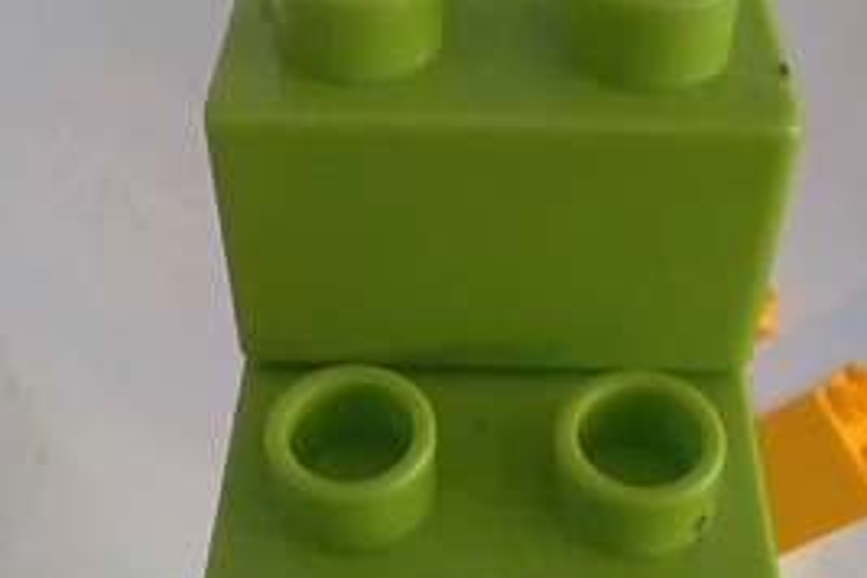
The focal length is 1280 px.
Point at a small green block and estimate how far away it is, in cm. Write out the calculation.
Position in the image: (462, 556)
Edges: (212, 554), (773, 563)
Size in the image = √((773 − 212)² + (563 − 554)²) = 561 px
True size ≈ 3.5 cm
Depth = focal length × true size ÷ size in the image = 1280 × 3.5 ÷ 561 = 8.0 cm
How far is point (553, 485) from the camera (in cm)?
8.4
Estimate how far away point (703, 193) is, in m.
0.08
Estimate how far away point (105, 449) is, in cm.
19.9
